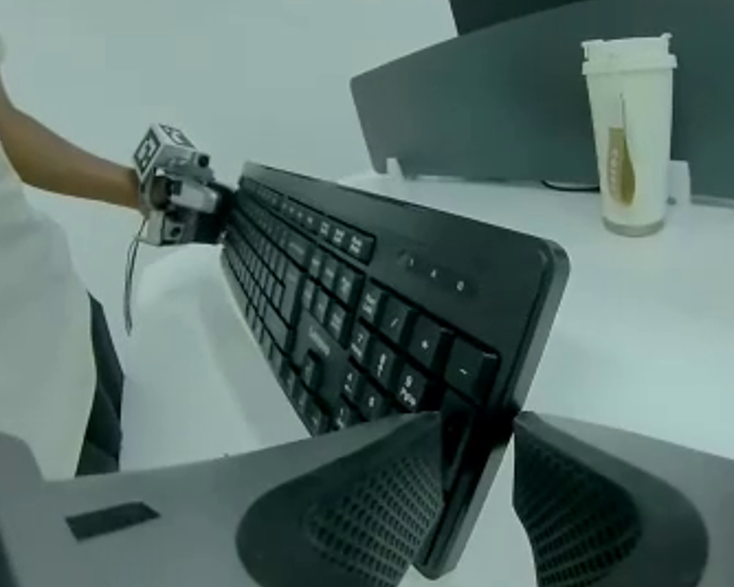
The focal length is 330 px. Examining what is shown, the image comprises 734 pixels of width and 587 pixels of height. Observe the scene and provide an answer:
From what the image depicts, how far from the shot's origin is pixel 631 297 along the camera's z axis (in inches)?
7.80

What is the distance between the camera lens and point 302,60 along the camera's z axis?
1.37 m

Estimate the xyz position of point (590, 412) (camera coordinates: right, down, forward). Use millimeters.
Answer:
(115, 69, 150)

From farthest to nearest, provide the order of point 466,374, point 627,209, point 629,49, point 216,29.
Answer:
point 216,29 → point 627,209 → point 629,49 → point 466,374

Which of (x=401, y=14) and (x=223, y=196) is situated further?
(x=401, y=14)

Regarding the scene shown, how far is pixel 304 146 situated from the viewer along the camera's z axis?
1499mm

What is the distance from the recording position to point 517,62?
13.93 inches

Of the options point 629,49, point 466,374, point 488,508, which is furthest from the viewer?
point 629,49

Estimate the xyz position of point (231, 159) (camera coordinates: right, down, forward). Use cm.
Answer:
(-59.4, -53.9, 138.5)

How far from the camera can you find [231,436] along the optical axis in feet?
0.80

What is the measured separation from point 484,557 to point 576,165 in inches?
17.62

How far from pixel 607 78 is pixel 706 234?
0.621ft

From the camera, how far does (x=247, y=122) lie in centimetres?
136.4

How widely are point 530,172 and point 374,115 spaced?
41.5cm

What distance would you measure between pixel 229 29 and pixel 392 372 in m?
1.67

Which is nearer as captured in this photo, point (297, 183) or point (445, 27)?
point (297, 183)

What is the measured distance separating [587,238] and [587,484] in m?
0.30

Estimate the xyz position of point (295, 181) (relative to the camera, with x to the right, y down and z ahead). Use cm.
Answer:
(-4.6, -6.8, 20.8)

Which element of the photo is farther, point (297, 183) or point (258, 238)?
point (258, 238)

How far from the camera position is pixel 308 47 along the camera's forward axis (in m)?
1.36

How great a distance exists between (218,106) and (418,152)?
1091 mm

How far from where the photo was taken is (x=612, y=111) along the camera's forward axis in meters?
0.20

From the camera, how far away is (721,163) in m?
0.20
